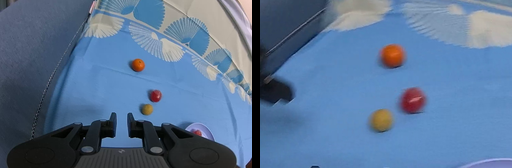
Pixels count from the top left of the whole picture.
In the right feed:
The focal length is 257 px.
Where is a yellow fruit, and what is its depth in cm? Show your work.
Location: (381, 119)
Edge pixels: (369, 120), (393, 120)
Size in pixels = 393 − 369 = 24 px
Real size ≈ 2.8 cm
Distance = focal length × real size ÷ size in pixels = 257 × 2.8 ÷ 24 = 30.0 cm
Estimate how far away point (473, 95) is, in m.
0.320
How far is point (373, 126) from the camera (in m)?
0.301
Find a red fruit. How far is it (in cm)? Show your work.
Location: (412, 100)
Edge pixels: (399, 100), (426, 100)
Size in pixels = 426 − 399 = 27 px
Real size ≈ 3.3 cm
Distance = focal length × real size ÷ size in pixels = 257 × 3.3 ÷ 27 = 31.4 cm
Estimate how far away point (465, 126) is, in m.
0.288
